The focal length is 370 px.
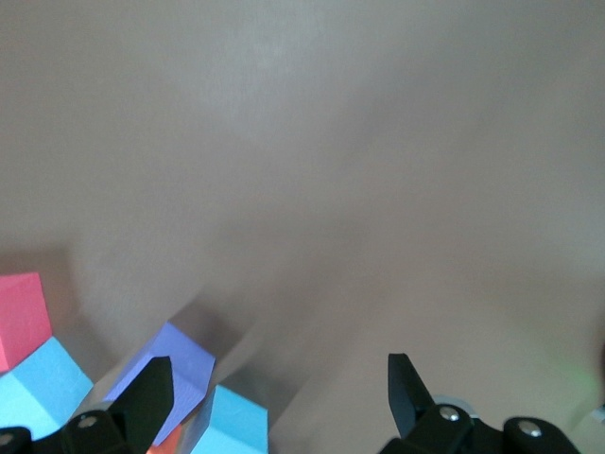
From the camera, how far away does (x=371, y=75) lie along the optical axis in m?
0.32

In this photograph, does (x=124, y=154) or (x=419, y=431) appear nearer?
(x=419, y=431)

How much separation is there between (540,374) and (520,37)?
34.6cm

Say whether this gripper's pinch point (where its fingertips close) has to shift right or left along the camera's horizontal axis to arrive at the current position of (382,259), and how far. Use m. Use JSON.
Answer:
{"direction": "right", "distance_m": 0.086}

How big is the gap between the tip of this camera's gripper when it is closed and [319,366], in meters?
0.22

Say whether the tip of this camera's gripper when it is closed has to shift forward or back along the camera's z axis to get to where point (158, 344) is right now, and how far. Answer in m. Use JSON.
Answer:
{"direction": "forward", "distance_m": 0.142}

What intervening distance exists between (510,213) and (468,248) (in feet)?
0.18

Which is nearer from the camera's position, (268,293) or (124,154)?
(124,154)

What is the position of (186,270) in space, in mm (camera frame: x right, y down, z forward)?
(-108, 38, 335)

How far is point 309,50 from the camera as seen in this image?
12.35 inches

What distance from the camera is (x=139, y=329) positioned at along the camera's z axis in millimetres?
341

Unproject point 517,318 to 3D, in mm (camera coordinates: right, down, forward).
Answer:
(224, 94, 382)

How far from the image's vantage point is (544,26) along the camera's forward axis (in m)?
0.33

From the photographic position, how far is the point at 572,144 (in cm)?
35.5

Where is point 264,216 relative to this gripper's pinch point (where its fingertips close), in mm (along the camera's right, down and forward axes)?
(-26, -71, 171)

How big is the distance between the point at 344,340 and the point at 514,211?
0.21 metres

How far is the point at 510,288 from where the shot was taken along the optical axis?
0.38 metres

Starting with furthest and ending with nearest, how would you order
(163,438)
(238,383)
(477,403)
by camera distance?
(477,403) > (238,383) > (163,438)

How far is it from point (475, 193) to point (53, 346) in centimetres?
41.9

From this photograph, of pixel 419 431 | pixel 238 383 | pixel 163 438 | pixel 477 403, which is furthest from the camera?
pixel 477 403

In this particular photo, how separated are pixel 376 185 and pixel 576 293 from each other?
9.85 inches

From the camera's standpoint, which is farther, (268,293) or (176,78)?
(268,293)

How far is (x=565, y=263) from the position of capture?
377mm

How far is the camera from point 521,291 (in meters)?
0.38

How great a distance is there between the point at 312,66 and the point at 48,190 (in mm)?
251

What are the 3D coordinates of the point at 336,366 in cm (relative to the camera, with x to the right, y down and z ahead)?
(3.2, 13.9, 36.9)

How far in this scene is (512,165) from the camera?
1.154 feet
